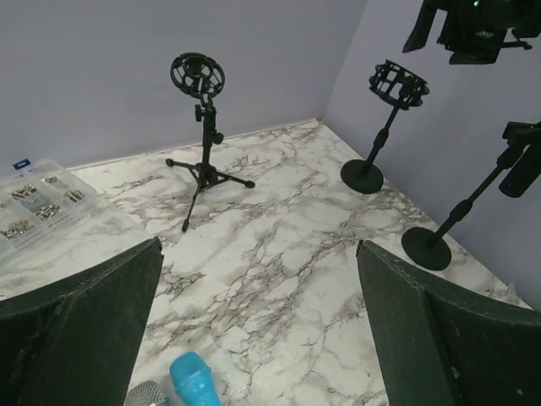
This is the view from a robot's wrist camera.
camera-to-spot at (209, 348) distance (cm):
47.8
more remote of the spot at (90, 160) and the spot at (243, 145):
spot at (243, 145)
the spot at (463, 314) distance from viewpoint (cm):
6.9
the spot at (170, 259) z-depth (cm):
56.4
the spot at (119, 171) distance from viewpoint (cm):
67.9
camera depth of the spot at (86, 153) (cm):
65.8
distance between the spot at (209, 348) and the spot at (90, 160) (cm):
45.6
